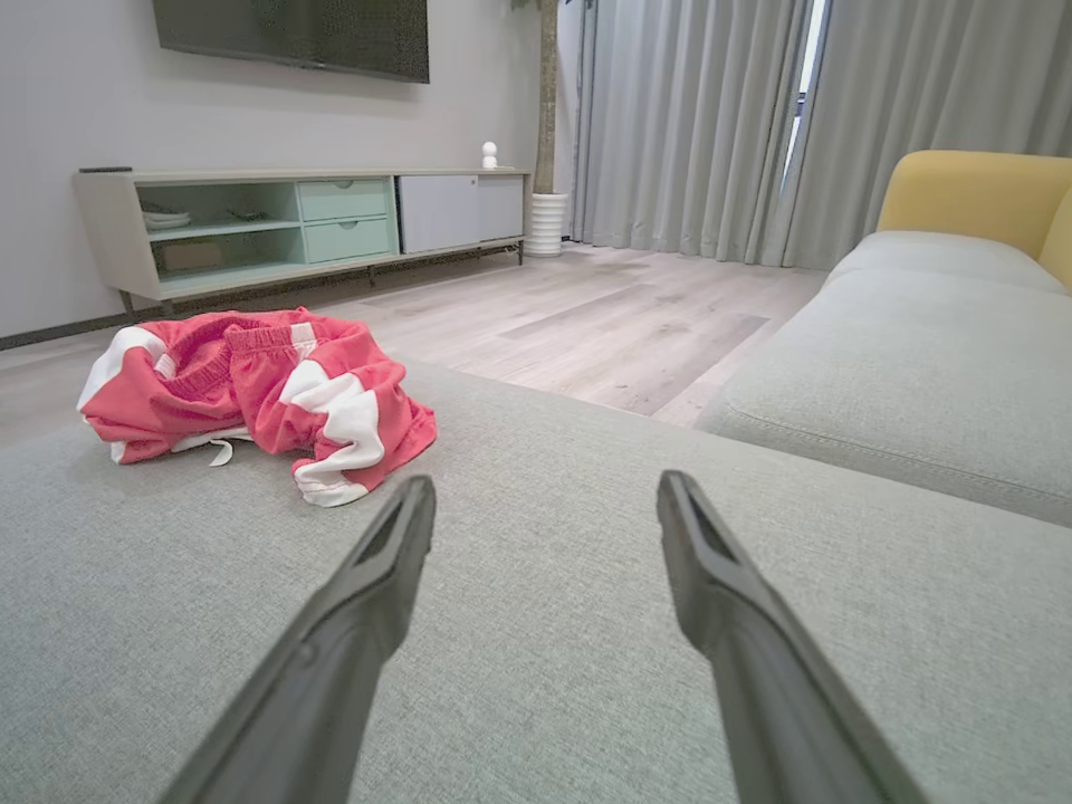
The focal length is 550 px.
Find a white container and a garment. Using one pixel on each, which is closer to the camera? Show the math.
White container: at (549, 204), depth ≈ 326.7 cm
Garment: at (276, 377), depth ≈ 39.0 cm
Comparison: 39.0 < 326.7
Closer: garment
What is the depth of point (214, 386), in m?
0.39
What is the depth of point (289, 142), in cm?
222.1
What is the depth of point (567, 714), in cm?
21.2
